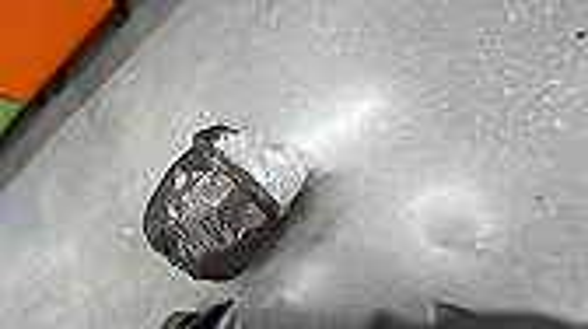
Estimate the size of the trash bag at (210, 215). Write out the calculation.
True span ≈ 29.2 cm
Endpoints: (179, 264), (262, 138)
Span in pixels = √((262 − 179)² + (264 − 138)²) = 151 px
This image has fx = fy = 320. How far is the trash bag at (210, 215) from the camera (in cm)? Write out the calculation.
Distance from the camera = focal length × true span ÷ span in pixels = 320 × 29.2 ÷ 151 = 61.9 cm
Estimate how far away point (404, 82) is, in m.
0.672
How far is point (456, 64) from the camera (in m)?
0.631
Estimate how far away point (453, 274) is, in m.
0.575
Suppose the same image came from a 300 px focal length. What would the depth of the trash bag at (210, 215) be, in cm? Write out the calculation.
Distance from the camera = focal length × true span ÷ span in pixels = 300 × 29.2 ÷ 151 = 58.0 cm
